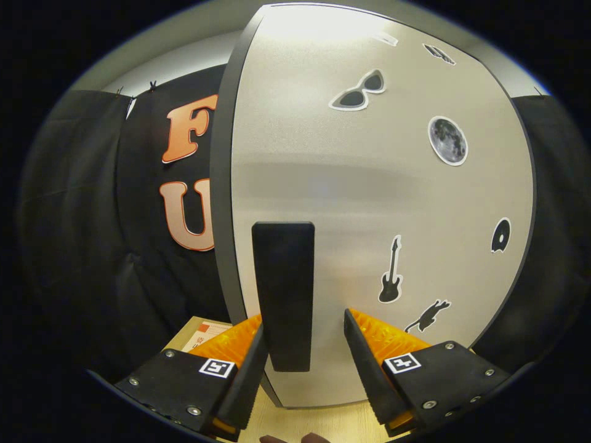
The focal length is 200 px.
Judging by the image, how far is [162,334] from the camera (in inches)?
26.80

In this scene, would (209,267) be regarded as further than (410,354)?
Yes

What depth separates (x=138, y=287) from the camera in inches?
26.67

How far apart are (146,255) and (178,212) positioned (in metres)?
0.306

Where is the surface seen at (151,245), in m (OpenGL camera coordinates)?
(-0.640, -0.114, -0.719)

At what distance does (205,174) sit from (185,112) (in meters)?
0.353

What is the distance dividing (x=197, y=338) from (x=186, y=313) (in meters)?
0.427

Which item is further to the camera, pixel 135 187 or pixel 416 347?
pixel 135 187

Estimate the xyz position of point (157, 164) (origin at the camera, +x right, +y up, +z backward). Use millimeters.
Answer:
(-573, 276, -660)

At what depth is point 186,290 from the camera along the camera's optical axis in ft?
2.470

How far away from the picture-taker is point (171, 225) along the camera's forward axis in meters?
0.693

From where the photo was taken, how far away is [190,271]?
0.730m

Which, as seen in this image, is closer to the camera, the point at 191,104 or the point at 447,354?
the point at 447,354

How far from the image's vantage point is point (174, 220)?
2.256 feet

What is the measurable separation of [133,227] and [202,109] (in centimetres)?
64.5

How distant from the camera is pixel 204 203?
0.655 metres

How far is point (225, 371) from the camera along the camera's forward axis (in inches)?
2.31
